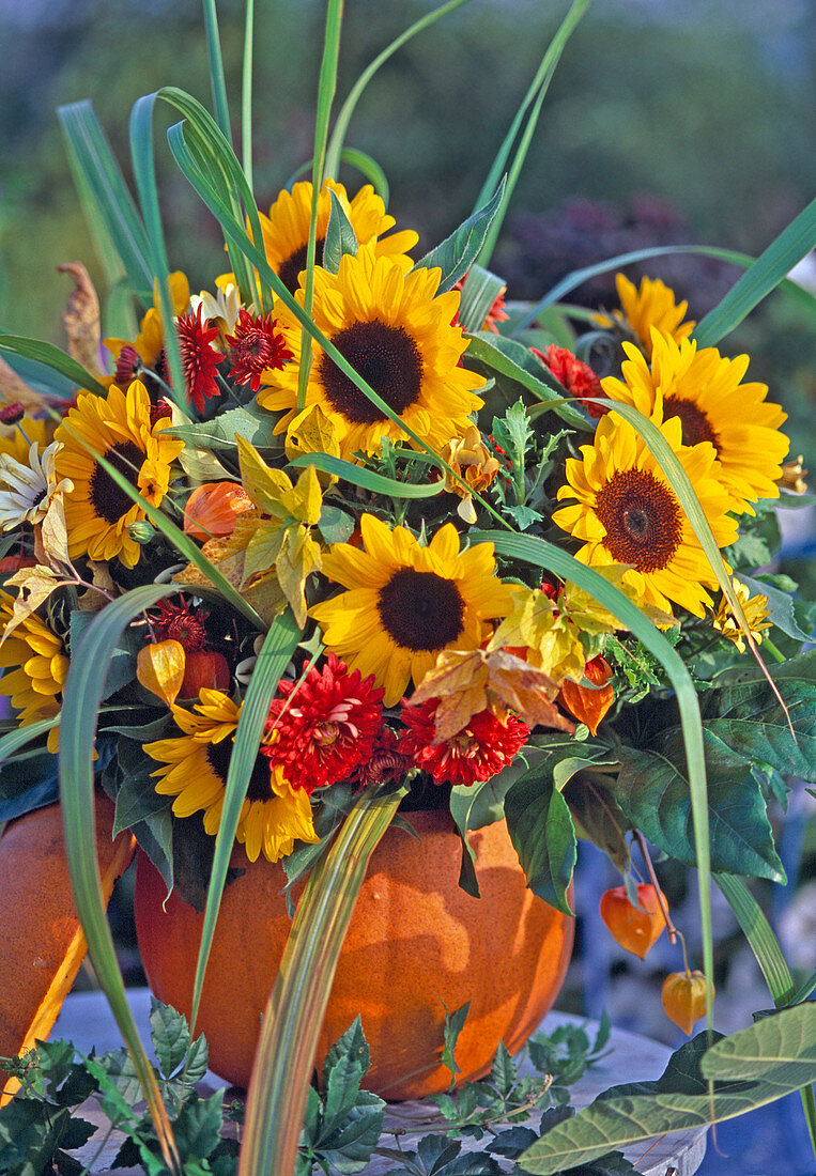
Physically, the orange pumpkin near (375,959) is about 28.0 centimeters in length.
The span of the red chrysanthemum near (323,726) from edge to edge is 8.0 centimeters.
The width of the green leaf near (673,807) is 7.2 centimeters.
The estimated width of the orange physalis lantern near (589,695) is 4.4 centimeters.
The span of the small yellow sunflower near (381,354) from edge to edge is 13.7 centimeters.
